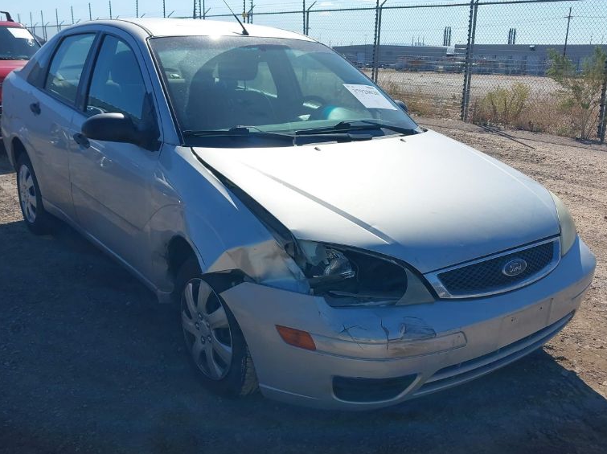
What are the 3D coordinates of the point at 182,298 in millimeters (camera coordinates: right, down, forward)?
(-590, 350, 3105)

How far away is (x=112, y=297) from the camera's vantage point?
4136 mm

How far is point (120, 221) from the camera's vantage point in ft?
11.9

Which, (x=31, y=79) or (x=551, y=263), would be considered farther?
(x=31, y=79)

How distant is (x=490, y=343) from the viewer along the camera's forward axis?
255cm

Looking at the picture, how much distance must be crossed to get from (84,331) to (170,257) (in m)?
0.90

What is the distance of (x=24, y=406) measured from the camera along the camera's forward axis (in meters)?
2.97

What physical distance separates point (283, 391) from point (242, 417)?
1.33 ft

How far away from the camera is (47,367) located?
3.31 metres

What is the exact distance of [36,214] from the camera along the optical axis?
5.10m

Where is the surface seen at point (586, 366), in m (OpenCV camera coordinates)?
(1.50, 0.74, 3.33)

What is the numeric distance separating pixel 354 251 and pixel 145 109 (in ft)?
5.20

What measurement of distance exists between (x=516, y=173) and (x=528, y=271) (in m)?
0.94

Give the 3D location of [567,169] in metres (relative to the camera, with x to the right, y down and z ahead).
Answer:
(3.27, -0.72, 7.84)

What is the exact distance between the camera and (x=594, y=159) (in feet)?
28.0

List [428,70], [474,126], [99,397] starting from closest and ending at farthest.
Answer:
[99,397]
[474,126]
[428,70]

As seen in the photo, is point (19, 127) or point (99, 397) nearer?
point (99, 397)

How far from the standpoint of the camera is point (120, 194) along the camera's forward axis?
3.55 metres

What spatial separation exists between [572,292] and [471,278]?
636 millimetres

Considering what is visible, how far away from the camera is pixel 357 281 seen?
2.52 metres

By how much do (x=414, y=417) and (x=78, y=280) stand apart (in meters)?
2.62

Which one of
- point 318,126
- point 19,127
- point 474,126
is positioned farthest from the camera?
point 474,126

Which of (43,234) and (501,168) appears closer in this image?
(501,168)
